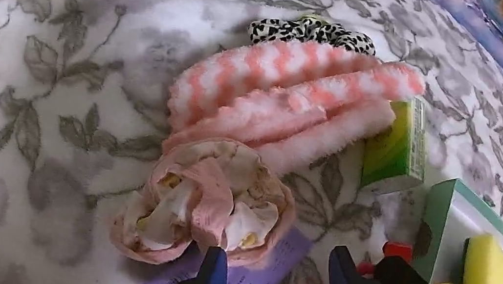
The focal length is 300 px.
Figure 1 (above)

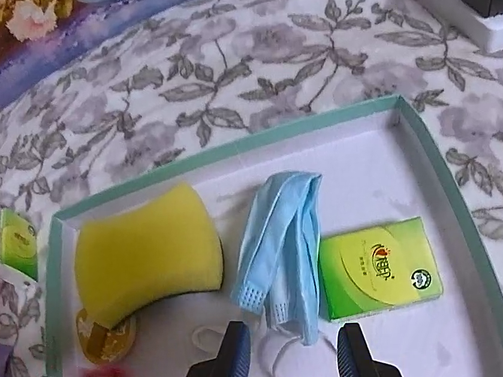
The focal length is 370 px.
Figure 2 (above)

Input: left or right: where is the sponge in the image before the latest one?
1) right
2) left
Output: 1)
